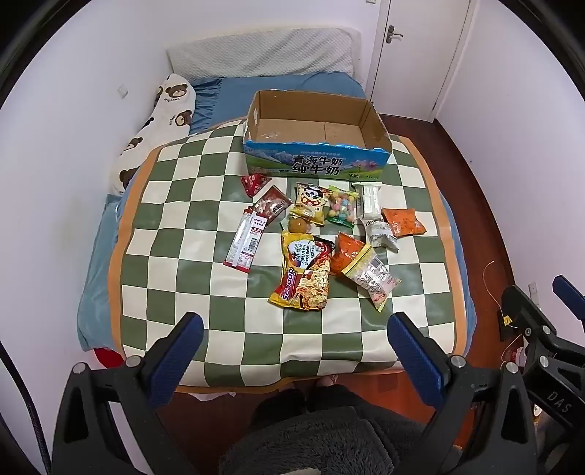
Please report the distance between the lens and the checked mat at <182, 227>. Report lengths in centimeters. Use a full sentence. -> Relative to the camera, the checked mat at <182, 227> sits at a depth of 47.4 centimeters.
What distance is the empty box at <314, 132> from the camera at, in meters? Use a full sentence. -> The z-distance from the camera to the empty box at <314, 132> is 0.591 meters.
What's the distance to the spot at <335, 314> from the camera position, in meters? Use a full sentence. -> In this image, the depth of the spot at <335, 314> is roughly 0.429 meters.
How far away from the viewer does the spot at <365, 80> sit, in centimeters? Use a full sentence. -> The camera is separated from the spot at <365, 80> by 151.5 centimeters.
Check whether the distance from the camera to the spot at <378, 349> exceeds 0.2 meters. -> Yes.
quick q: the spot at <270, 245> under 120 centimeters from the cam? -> Yes.
